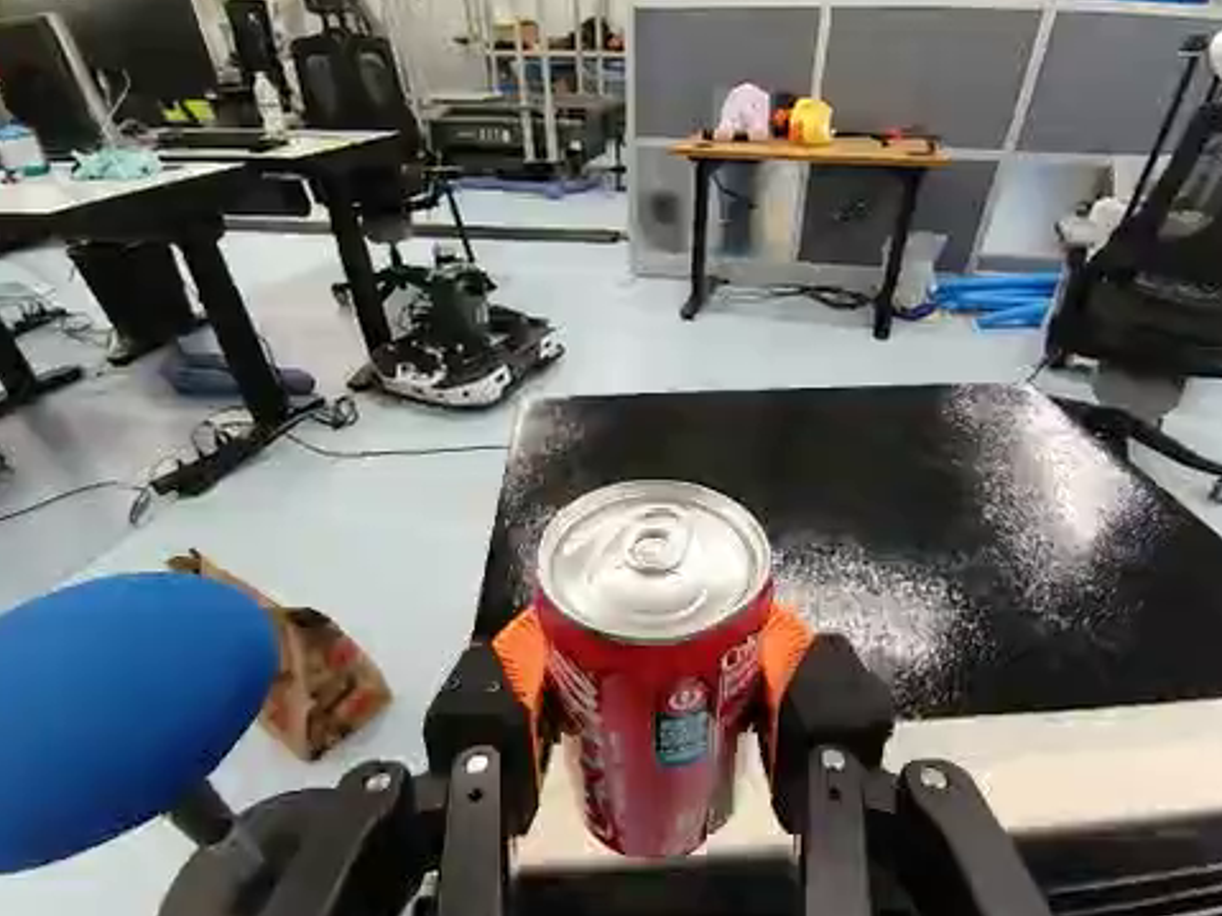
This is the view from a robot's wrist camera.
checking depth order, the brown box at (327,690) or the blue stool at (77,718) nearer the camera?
The blue stool, I think.
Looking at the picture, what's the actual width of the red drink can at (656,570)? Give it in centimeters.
Close to 4.9 centimeters.
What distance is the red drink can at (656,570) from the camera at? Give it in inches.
About 5.4 inches.
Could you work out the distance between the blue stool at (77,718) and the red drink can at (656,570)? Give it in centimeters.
It comes to 62.8 centimeters.
